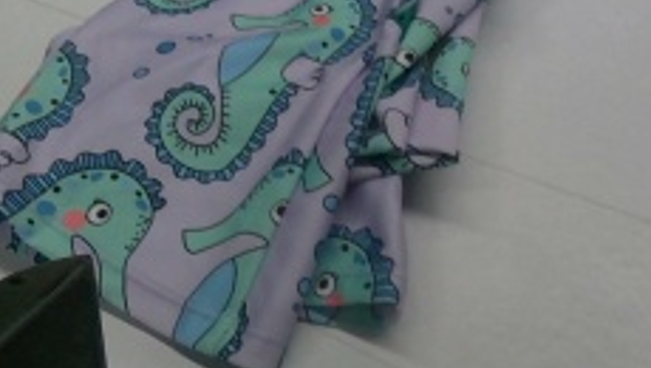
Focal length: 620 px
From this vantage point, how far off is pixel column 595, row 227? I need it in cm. 21.9 centimetres
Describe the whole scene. A piece of lavender fabric printed with green and blue cartoon seahorses lies crumpled on a pale, whitish surface. Its right side is folded and bunched up, while the rest is spread flatter. A dark gripper part shows at the lower left corner.
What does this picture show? It shows a rumpled purple cloth with a seahorse pattern on a light surface.
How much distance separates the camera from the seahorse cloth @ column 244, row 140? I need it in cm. 23.9 centimetres
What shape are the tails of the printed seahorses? The tail that can be seen clearly curls into a spiral.
